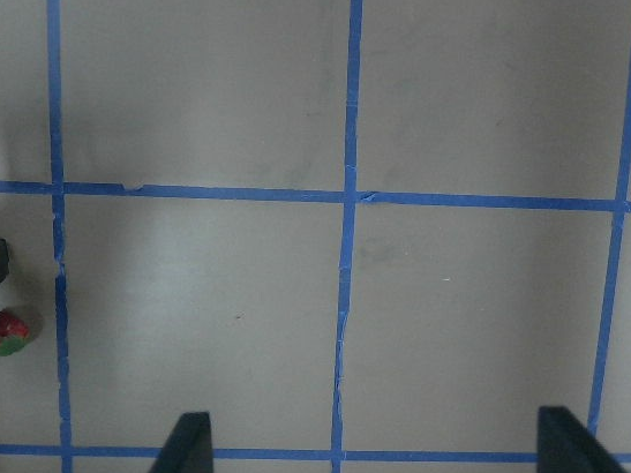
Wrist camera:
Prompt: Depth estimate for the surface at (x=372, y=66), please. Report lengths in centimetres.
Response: The surface at (x=372, y=66) sits about 44.0 cm away.

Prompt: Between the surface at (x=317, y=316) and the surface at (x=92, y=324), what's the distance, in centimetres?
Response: Just about 19.6 cm.

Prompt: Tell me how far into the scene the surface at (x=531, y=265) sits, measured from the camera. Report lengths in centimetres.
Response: I'd estimate 46.7 cm.

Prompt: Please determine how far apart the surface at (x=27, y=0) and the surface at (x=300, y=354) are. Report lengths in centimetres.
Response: About 36.9 cm.

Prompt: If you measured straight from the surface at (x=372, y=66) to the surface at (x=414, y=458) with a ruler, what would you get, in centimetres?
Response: Looks like 35.3 cm.

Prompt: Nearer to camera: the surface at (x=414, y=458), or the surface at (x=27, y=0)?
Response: The surface at (x=27, y=0) is nearer the lens.

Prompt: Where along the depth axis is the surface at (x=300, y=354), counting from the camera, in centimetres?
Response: Approximately 47.8 cm.

